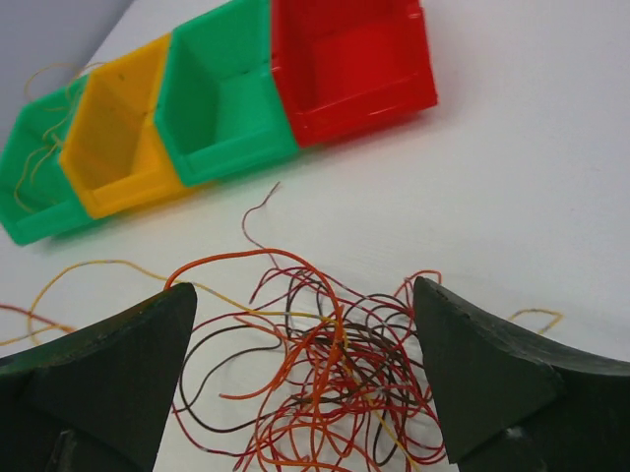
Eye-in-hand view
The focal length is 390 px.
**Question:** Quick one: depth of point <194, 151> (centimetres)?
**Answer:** about 38.5 cm

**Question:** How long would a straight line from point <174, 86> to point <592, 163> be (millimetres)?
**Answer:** about 364 mm

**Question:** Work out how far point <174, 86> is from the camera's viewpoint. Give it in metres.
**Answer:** about 0.384 m

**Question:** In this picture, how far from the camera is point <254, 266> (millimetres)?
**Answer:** about 331 mm

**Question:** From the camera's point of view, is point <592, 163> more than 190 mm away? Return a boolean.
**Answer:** true

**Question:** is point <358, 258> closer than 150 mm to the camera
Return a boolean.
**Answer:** false

